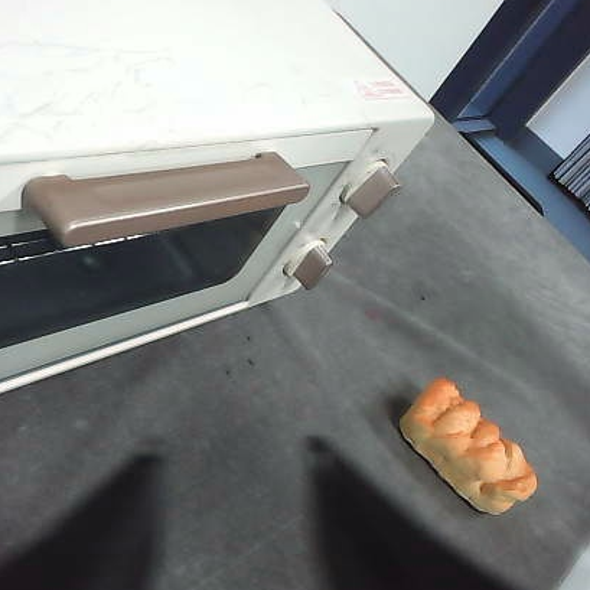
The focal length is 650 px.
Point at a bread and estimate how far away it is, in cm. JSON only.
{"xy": [470, 443], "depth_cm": 48.4}
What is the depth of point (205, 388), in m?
0.46
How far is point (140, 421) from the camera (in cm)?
41.8
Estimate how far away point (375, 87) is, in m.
0.39
